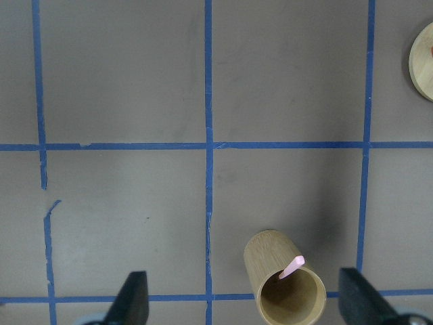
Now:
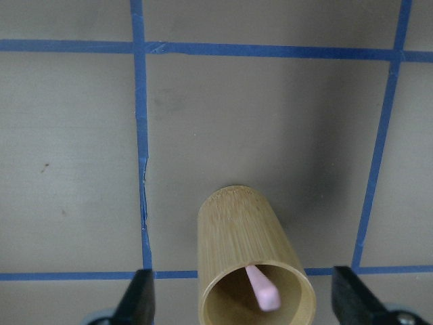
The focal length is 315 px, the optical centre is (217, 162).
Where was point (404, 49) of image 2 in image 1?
[370, 140]
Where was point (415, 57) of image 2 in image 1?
[378, 145]
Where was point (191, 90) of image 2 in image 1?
[240, 169]
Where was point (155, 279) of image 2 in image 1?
[214, 301]
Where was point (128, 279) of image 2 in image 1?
[195, 301]
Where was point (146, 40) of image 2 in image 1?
[214, 141]
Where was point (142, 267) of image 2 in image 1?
[205, 290]
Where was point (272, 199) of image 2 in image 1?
[294, 239]
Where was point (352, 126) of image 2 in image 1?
[343, 189]
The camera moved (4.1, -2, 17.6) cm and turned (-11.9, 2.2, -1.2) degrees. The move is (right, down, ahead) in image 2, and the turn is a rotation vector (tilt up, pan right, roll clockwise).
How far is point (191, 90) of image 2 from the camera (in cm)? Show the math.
Same point in image 1: (240, 169)
Lens distortion: small
Without the rotation = (240, 169) rotated by (11.9, -2.2, 1.2) degrees = (229, 103)
Shift in x = 229 − 191 = 38 px
Pixels from centre = 229 − 217 = 12 px
Depth = (focal length × move right − pixels from centre × move ahead) ÷ shift = (315 × 4.1 − 12 × 17.6) ÷ 38 = (1291.5 − 211.2) ÷ 38 = 1080.3 ÷ 38 = 28.4 cm
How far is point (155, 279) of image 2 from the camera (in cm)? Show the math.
Same point in image 1: (214, 301)
Lens distortion: small
Without the rotation = (214, 301) rotated by (11.9, -2.2, 1.2) degrees = (200, 228)
Shift in y = 228 − 279 = -51 px
Pixels from centre = 228 − 162 = 66 px
Depth = (focal length × move down − pixels from centre × move ahead) ÷ shift = (315 × (-2) − 66 × 17.6) ÷ (-51) = (-630 − 1161.6) ÷ (-51) = -1791.6 ÷ (-51) = 35.1 cm
